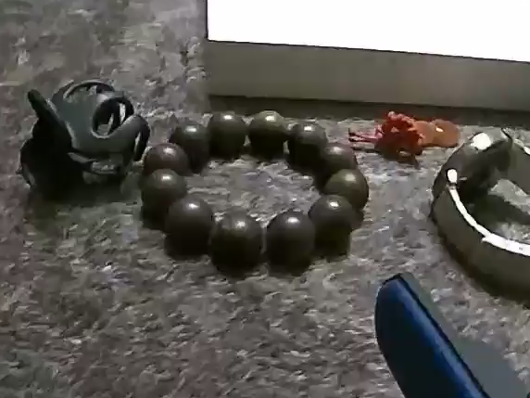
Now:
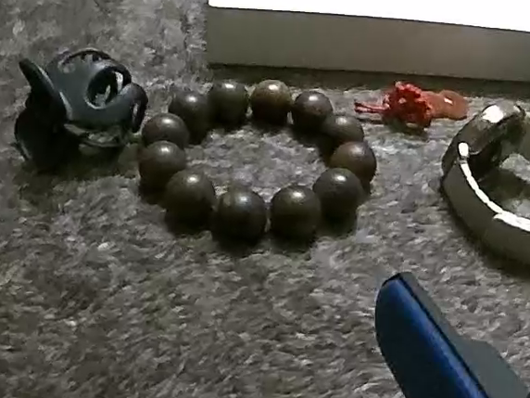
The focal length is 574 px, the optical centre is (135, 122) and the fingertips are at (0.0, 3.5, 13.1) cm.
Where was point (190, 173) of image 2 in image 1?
[190, 200]
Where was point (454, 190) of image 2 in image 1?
[443, 215]
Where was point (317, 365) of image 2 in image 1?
[311, 381]
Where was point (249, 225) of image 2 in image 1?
[246, 250]
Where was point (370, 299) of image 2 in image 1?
[364, 315]
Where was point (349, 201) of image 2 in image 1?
[343, 227]
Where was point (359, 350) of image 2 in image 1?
[351, 366]
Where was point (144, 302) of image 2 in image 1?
[145, 322]
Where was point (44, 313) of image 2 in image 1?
[50, 331]
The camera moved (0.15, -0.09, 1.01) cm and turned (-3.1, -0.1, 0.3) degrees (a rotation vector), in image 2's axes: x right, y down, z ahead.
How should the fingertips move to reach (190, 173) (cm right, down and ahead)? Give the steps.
In image 1: (190, 200)
Lens distortion: small
Without the rotation = (190, 200) rotated by (3.1, 0.1, -0.3) degrees = (191, 168)
Parallax in y = 168 - 173 = -5 px, too small to triangulate
Depth ~ 21.0 cm
Right of the camera = (x - centre x) * depth / focal length = (190 - 135) * 21.0 / 574 = 2.0 cm
Down from the camera = (y - centre y) * depth / focal length = (173 - 122) * 21.0 / 574 = 1.9 cm
Offset = (right, down, depth) - fingertips = (2.0, 1.9, 21.0) - (0.0, 3.5, 13.1) = (2.0, -1.6, 7.9) cm
Between the fingers? no
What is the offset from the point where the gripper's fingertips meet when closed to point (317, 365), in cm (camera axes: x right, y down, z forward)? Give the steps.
In image 1: (311, 381)
Lens distortion: too large to triangulate
Depth ~ 15.6 cm
Right of the camera ~ 5.5 cm
Down from the camera ~ 7.3 cm
Offset = (right, down, depth) - fingertips = (5.5, 7.3, 15.6) - (0.0, 3.5, 13.1) = (5.5, 3.8, 2.5) cm
Between the fingers? no
